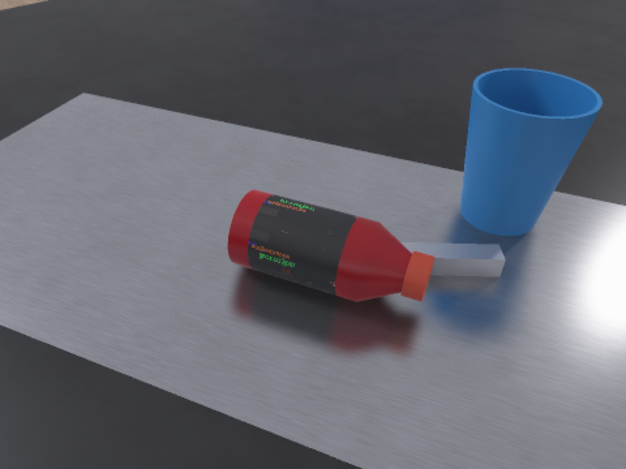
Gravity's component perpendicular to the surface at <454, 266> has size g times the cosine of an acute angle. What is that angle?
90°

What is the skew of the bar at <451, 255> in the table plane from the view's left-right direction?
1°

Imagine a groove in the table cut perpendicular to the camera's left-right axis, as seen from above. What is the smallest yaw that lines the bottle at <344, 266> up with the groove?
70°

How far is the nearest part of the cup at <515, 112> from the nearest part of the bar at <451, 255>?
31 mm

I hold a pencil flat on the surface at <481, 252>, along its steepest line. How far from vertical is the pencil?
89°

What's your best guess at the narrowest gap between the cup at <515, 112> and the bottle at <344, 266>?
88 mm

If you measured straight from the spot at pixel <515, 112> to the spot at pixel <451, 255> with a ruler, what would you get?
103 mm

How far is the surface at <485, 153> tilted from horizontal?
83°

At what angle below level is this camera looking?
39°

